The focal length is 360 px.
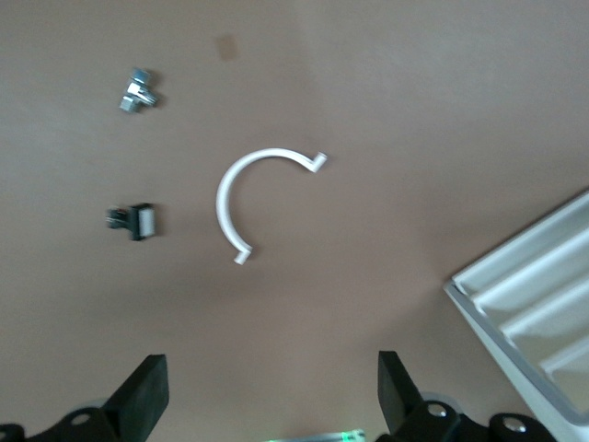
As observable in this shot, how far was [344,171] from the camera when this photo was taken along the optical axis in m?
0.505

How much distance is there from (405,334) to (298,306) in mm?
178

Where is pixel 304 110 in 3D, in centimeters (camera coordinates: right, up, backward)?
(0.9, 15.5, -48.5)

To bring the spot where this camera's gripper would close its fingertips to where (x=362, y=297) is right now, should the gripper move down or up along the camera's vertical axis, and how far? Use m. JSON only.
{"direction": "down", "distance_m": 0.051}

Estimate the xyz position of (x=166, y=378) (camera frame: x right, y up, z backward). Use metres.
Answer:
(-0.056, -0.066, -0.152)

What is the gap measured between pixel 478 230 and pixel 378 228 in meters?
0.147

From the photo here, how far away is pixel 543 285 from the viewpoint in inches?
17.93

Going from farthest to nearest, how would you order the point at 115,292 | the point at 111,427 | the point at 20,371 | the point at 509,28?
the point at 20,371 > the point at 115,292 > the point at 509,28 > the point at 111,427

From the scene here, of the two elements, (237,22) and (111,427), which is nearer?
(111,427)

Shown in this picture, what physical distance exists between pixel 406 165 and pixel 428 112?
2.97 inches

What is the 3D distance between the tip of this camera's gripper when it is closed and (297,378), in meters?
0.468

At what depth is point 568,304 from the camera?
1.275 feet

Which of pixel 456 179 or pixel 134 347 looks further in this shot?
pixel 134 347

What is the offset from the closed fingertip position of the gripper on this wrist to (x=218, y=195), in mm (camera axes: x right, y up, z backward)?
(-100, 103, -335)

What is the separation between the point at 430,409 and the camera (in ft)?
0.342

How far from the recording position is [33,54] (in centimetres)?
47.0

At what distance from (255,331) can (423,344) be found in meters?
0.272

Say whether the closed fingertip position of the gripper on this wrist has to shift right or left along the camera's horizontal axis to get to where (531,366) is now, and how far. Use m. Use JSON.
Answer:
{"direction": "right", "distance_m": 0.242}

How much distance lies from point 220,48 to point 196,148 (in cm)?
13.6

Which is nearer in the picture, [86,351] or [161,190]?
[161,190]

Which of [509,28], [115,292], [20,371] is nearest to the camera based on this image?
[509,28]

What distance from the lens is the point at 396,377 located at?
126 mm

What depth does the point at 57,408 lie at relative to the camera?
608 millimetres

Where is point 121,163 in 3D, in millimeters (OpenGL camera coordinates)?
(-250, 88, -505)

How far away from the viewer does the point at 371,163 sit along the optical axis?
0.502m

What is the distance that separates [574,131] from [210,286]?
0.567 meters

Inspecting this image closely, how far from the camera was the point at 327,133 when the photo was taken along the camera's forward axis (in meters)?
0.492
